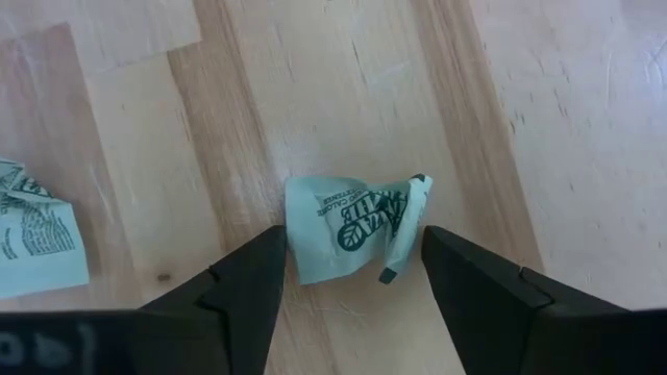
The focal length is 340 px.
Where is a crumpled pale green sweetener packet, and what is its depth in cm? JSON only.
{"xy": [356, 234], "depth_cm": 10.7}
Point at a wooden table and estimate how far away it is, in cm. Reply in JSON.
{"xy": [542, 125], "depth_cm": 11.1}
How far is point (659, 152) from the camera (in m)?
0.11
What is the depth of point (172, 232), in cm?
11.9
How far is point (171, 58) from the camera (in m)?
0.12
